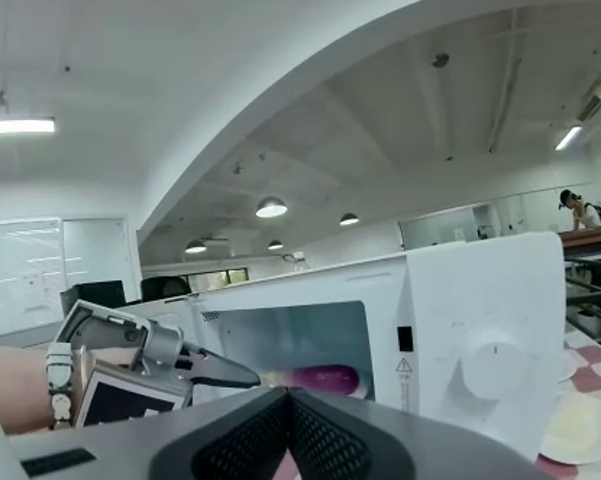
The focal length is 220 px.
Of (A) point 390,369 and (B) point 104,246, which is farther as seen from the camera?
(B) point 104,246

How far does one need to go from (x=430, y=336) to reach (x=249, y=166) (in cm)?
428.5

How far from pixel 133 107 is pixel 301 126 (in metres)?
2.414

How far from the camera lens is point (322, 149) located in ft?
13.564

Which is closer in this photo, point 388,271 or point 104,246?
point 388,271

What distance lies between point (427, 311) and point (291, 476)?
27.2cm

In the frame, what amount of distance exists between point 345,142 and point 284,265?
379.1 cm

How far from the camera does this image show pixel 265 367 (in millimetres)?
420

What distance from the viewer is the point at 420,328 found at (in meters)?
0.128

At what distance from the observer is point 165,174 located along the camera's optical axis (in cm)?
224.9

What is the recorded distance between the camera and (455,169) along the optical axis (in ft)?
15.043

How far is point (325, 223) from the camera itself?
6340 millimetres

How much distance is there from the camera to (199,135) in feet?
5.840

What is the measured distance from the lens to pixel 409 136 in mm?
3931

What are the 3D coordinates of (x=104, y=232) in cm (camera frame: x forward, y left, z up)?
(257.1, 281.4, 24.3)

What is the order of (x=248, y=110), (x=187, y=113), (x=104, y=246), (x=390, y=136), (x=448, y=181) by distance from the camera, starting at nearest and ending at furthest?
(x=248, y=110), (x=187, y=113), (x=104, y=246), (x=390, y=136), (x=448, y=181)

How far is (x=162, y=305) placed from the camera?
11.45 inches

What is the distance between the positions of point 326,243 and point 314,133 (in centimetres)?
339.5

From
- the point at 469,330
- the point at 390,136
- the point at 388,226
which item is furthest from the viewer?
the point at 388,226

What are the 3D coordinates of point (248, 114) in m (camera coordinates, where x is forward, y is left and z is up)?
(1.434, 0.345, 0.868)

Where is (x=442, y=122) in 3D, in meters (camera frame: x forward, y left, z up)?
(3.449, -2.491, 2.195)

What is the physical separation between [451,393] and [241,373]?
0.602ft

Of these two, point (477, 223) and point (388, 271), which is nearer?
point (388, 271)
